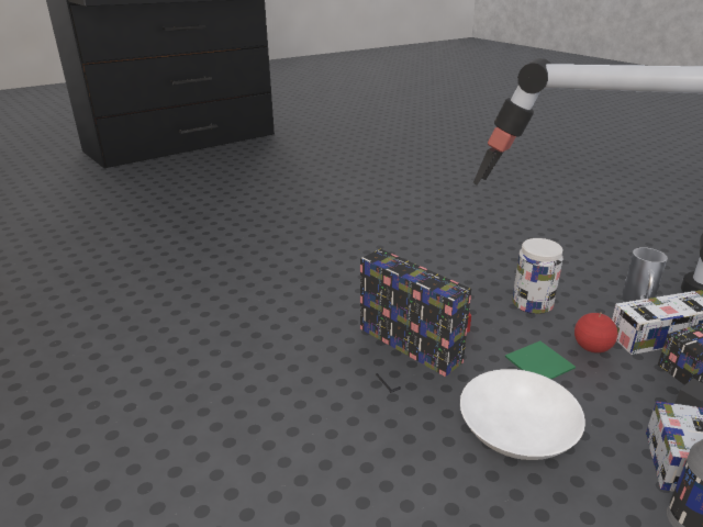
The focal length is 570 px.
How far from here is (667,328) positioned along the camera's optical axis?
105.4 cm

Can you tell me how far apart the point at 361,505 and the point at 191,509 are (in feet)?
0.75

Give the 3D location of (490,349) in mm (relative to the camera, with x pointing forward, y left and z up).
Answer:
(1085, -266, -165)

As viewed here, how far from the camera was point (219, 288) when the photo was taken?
4.231 ft

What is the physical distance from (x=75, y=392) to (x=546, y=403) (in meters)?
0.79

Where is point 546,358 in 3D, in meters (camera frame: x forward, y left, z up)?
(1.053, -0.364, -0.177)

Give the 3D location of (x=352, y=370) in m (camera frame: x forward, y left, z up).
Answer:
(1.037, -0.002, -0.193)

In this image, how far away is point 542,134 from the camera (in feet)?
7.67

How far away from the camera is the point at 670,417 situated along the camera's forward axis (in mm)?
826

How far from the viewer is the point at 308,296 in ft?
4.12

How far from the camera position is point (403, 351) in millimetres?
1076

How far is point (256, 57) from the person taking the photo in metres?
2.13

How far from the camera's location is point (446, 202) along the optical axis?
171.1 centimetres

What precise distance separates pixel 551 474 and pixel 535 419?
0.11 meters

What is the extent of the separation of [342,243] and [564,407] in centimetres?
73.8

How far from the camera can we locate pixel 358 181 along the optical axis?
6.104 ft

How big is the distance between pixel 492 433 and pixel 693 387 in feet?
1.17
